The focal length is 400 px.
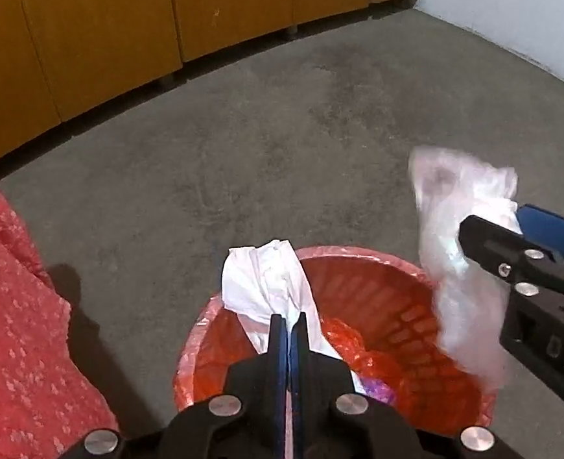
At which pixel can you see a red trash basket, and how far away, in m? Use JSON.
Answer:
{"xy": [396, 315], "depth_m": 0.419}

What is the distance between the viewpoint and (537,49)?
1206mm

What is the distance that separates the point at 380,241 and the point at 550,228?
598 millimetres

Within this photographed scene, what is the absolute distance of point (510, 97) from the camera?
1.08m

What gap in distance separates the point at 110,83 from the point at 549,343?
1.10 m

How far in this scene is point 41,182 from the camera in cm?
87.8

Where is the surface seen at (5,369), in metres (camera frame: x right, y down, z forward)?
(-0.193, 0.097, 0.217)

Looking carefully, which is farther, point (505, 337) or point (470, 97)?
point (470, 97)

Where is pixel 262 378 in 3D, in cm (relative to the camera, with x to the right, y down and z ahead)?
(-0.5, 3.7, 9.3)

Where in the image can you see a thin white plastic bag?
(264,282)

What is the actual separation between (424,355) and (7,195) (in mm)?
1002

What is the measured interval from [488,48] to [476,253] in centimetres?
156.2

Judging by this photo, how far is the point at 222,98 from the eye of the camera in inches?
41.60

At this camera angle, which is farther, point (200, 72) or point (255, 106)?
point (200, 72)

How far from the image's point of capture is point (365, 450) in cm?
6.7

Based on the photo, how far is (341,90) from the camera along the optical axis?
1.07 meters

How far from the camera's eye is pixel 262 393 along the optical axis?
88mm

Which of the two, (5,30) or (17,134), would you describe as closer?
(5,30)

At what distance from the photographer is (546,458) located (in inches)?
18.10
